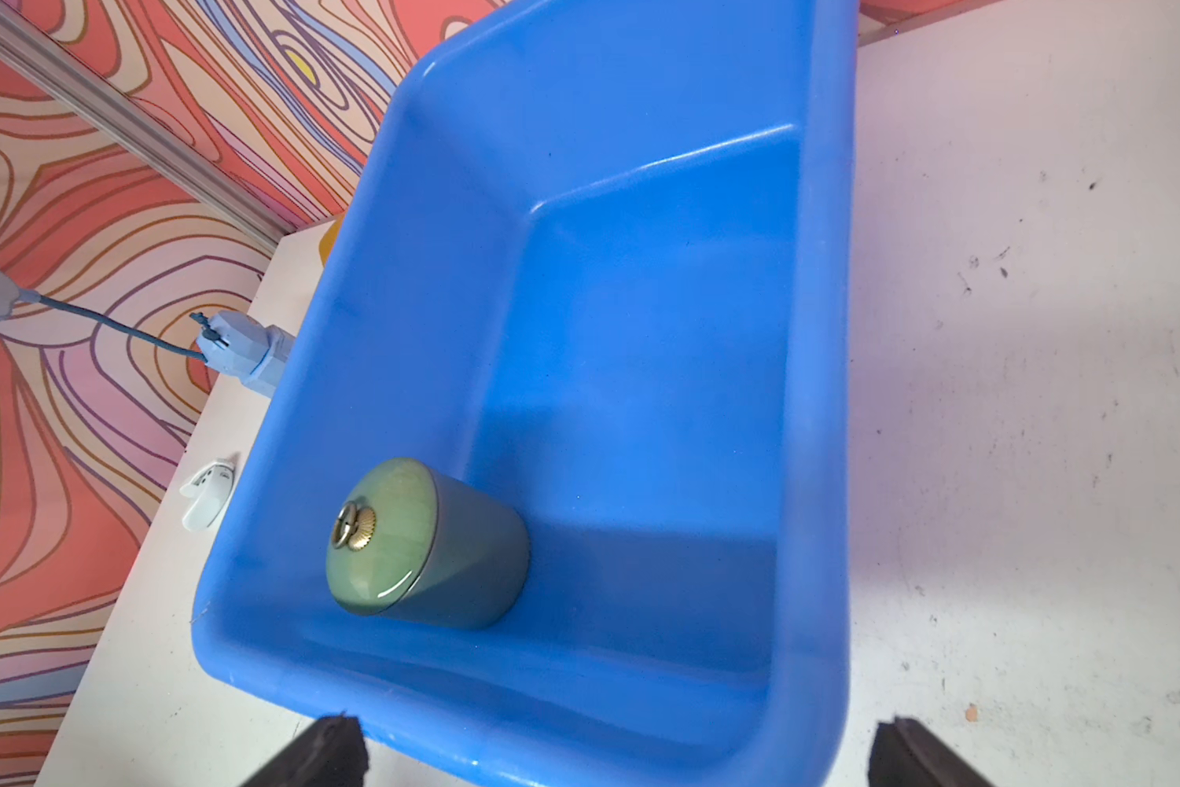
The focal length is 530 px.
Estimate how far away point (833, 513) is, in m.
0.146
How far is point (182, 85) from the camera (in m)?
0.575
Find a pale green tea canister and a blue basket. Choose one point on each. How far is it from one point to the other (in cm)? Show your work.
Pale green tea canister: pixel (428, 549), depth ≈ 26.4 cm
Blue basket: pixel (586, 264), depth ≈ 41.5 cm
Offset in the image plane ≈ 19.3 cm
Depth offset = 41.5 - 26.4 = 15.1 cm
Distance = √(offset in the image plane² + depth offset²) = √(19.3² + 15.1²) = 24.5 cm
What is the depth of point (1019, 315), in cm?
25.5
